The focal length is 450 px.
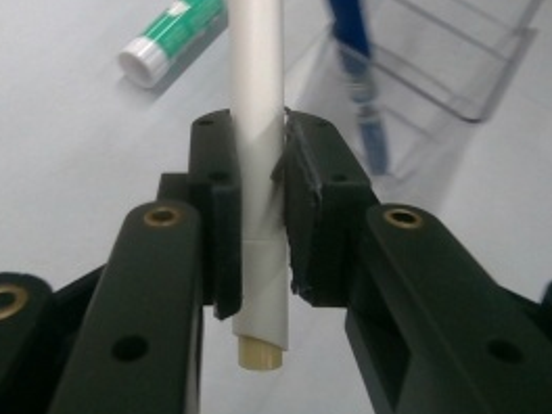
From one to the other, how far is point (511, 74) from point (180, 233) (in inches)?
12.48

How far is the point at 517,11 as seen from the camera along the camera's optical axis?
0.352 meters

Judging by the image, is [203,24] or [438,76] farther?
[438,76]

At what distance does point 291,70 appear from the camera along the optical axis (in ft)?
0.920

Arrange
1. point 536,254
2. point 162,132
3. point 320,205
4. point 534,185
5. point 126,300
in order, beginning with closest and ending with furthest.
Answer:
point 126,300 < point 320,205 < point 162,132 < point 536,254 < point 534,185

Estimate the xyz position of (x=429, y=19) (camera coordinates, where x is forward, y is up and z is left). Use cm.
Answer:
(32.6, 13.2, -10.7)

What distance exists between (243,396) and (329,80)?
0.446 feet

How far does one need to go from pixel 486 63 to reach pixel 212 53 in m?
0.186

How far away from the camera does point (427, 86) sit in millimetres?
297

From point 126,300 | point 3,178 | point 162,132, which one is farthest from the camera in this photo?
point 162,132

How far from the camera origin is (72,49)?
25.1 centimetres

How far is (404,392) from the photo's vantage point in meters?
0.065

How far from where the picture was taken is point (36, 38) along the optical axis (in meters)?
0.249

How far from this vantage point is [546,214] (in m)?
0.276

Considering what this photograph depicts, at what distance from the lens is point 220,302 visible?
8.3 cm

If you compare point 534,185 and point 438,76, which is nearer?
point 534,185

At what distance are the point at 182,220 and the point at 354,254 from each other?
0.032 meters

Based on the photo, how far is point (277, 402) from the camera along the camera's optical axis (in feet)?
0.652

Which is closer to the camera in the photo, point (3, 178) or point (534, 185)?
point (3, 178)

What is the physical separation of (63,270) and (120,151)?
0.069 m

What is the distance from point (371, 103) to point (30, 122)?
17.5cm

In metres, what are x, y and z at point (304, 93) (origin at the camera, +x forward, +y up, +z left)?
(0.274, 0.069, -0.016)

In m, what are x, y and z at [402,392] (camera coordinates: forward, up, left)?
(0.066, -0.026, -0.017)
